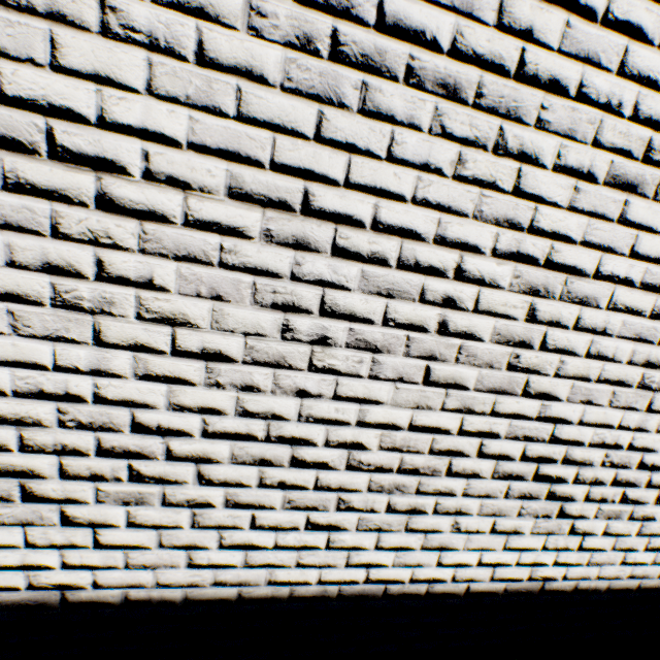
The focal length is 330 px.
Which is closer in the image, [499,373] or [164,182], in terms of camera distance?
[164,182]

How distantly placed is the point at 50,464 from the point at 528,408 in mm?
2063

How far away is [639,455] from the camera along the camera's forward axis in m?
1.80

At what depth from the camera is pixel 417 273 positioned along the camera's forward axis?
1292mm

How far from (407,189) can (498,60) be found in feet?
1.65

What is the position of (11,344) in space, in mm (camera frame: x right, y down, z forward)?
(-1090, 51, 1131)

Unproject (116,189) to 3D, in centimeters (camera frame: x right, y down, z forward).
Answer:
(-68, -45, 105)

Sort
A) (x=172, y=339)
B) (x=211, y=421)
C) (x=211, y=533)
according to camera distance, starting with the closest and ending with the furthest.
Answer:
(x=172, y=339)
(x=211, y=421)
(x=211, y=533)

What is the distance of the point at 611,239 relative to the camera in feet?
4.55

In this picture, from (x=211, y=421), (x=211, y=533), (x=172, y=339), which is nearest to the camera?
(x=172, y=339)

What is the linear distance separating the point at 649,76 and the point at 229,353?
1.87 meters

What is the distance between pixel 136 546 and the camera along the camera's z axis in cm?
145

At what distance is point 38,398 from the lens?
120cm

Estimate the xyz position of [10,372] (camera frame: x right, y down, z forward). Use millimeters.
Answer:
(-1118, 150, 1156)

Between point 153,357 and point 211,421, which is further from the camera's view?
point 211,421

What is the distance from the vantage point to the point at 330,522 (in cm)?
159

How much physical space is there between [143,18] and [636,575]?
3.72 meters

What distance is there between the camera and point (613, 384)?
162cm

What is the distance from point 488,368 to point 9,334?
1.84 m

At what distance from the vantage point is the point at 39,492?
4.28 ft

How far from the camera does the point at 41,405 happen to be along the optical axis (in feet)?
3.96

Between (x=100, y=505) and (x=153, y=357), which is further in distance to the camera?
(x=100, y=505)

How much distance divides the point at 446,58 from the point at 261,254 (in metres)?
0.89
